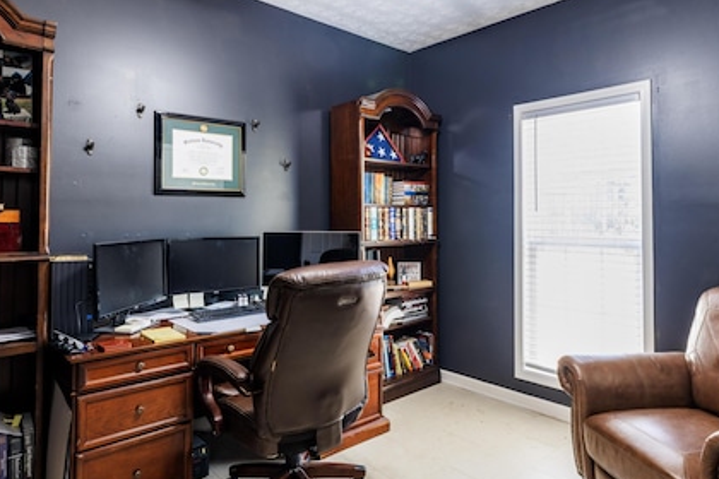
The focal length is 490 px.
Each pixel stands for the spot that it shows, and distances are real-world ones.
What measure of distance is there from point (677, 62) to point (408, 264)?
6.95 feet

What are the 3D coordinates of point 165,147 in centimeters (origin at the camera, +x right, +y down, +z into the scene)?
(-105, -49, 278)

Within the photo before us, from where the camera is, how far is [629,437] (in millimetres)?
1769

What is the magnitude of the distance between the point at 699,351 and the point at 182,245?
2605mm

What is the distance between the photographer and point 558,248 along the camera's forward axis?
10.4 ft

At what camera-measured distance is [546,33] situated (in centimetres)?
323

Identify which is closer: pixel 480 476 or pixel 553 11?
pixel 480 476

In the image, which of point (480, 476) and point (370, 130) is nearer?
point (480, 476)

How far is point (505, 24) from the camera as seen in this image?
347 centimetres

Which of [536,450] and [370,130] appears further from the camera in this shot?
[370,130]

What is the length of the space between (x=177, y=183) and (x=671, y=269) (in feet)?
9.23

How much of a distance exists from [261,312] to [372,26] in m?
2.23

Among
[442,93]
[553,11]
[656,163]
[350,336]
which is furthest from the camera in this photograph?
[442,93]

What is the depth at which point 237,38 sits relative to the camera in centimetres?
313

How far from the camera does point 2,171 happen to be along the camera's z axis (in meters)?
2.12

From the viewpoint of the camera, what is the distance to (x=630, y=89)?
2.80 meters

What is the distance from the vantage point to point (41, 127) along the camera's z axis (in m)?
2.11

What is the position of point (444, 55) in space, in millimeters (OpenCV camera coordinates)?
(675, -1432, 3890)

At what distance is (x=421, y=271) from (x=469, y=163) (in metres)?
0.92

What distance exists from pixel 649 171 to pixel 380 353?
1893 millimetres

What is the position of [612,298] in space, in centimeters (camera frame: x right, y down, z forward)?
(156, 37, 290)

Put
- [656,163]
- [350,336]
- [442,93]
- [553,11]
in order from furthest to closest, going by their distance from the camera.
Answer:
[442,93], [553,11], [656,163], [350,336]

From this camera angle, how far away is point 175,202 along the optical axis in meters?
2.83
